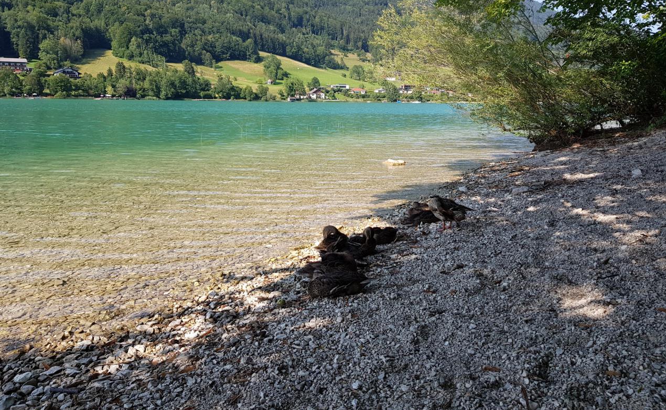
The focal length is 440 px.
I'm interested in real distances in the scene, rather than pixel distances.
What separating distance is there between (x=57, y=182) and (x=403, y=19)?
15.7 m

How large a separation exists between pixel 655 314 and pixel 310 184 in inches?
501

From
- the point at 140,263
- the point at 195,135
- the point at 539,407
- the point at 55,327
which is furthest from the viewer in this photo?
the point at 195,135

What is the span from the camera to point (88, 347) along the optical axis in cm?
533

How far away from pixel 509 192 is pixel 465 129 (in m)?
36.3

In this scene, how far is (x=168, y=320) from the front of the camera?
601 cm

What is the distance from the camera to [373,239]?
25.3 feet

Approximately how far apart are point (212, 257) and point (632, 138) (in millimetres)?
14994

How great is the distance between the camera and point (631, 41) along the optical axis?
1448 centimetres

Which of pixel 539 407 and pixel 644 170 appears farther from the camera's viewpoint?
pixel 644 170

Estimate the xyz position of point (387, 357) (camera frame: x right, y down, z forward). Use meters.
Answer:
(0.52, 1.48, 4.24)

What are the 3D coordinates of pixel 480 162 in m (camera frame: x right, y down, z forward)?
(7.44, -2.13, 22.14)

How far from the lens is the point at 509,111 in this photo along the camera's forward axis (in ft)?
59.8

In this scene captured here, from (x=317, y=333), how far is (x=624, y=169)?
386 inches

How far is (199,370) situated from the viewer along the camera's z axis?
445 centimetres

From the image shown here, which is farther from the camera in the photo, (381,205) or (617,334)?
(381,205)

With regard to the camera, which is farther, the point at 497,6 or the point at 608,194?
the point at 497,6

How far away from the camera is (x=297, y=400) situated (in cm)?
379

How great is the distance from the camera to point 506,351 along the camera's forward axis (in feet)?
13.4

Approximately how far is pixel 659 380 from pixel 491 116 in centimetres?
1721

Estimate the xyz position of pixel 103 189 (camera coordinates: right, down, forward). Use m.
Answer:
(-8.12, -0.57, 15.53)

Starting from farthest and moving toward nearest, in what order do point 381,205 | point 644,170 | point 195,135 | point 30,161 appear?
1. point 195,135
2. point 30,161
3. point 381,205
4. point 644,170

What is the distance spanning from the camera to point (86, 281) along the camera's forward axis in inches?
297
